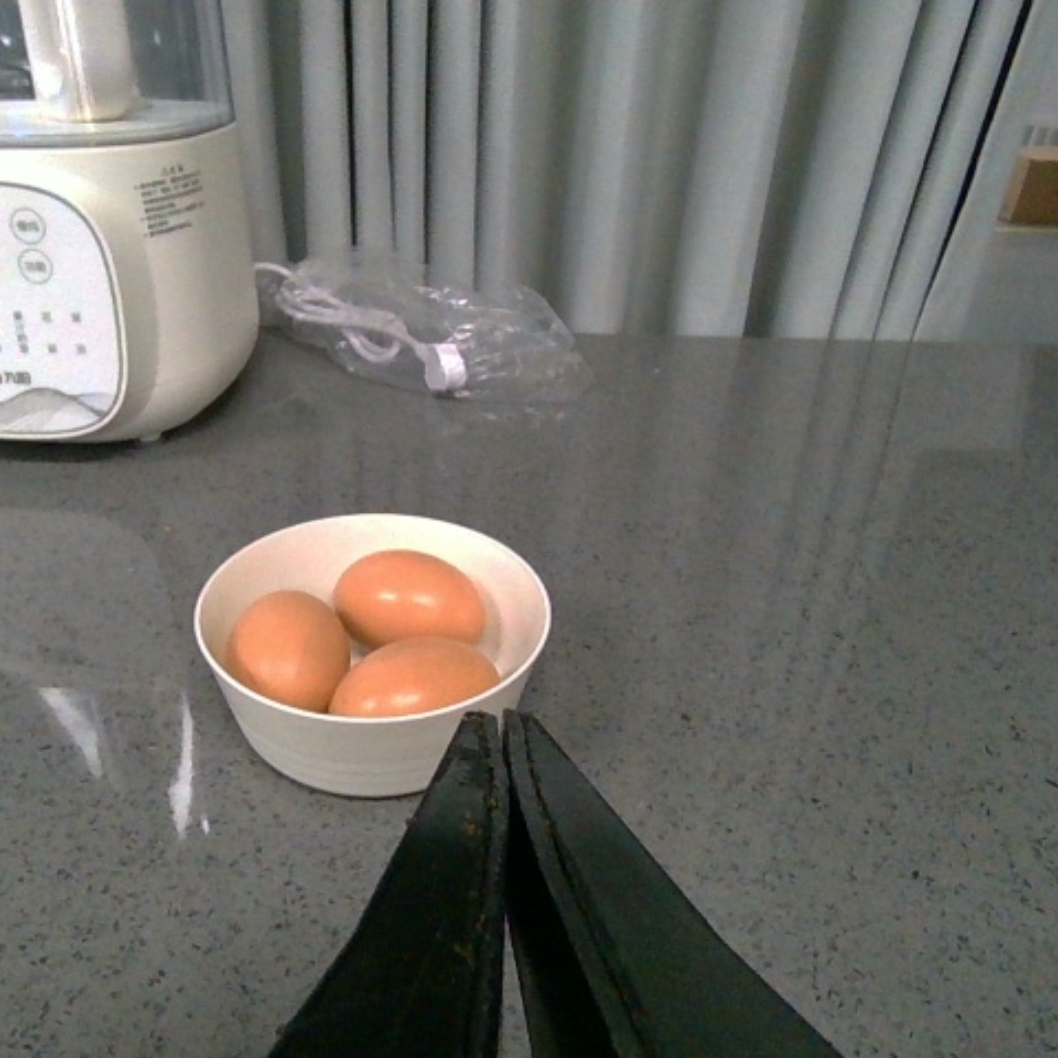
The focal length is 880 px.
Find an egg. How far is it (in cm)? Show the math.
Location: (426, 673)
Endpoints: (337, 689), (491, 663)
Size in pixels = √((491 - 337)² + (689 - 663)²) = 156 px
Actual size ≈ 5.0 cm
Depth = focal length · actual size / size in pixels = 880 · 5.0 / 156 = 28.2 cm
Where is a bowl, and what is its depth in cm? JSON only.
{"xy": [338, 754], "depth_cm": 26.3}
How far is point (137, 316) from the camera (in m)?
0.45
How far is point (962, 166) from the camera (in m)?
0.63
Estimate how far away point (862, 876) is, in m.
0.26
